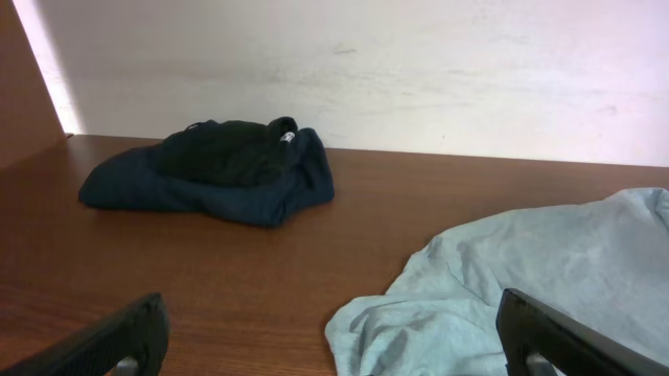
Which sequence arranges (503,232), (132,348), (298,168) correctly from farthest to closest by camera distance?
(298,168), (503,232), (132,348)

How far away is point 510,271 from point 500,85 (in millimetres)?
338

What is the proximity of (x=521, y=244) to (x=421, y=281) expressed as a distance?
0.14 m

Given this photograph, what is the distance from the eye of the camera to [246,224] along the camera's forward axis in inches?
16.25

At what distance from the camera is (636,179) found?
21.55 inches

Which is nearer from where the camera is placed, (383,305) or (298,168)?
(383,305)

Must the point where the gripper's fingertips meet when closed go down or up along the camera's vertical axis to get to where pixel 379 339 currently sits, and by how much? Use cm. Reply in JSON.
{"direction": "down", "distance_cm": 8.3}

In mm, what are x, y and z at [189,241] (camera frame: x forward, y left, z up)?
(381, 164, -60)

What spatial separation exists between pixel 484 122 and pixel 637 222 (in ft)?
0.84

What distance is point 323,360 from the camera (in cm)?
26.1

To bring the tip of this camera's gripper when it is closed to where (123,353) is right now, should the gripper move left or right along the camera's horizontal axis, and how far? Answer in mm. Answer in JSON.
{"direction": "left", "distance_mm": 47}

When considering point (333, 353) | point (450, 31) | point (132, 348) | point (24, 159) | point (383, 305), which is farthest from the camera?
point (24, 159)

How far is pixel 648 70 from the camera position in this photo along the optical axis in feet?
1.71

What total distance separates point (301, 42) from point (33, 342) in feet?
1.61

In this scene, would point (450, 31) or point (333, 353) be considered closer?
point (333, 353)

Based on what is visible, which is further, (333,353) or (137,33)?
(137,33)

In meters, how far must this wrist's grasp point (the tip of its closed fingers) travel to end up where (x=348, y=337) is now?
0.20

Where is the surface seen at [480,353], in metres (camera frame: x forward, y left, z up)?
(0.260, -0.112, -0.127)

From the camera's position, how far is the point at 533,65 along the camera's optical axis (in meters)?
0.53

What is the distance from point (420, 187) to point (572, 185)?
24.0 cm

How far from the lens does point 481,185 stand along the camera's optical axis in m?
0.52

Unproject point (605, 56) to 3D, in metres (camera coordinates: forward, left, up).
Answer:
(0.517, -0.416, 0.203)

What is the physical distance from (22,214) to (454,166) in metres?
0.61

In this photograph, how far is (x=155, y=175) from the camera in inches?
16.19

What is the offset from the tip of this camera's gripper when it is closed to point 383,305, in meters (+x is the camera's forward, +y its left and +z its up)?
(0.203, -0.043, -0.069)

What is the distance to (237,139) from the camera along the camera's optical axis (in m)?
0.50

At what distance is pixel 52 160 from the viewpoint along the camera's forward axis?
55.6cm
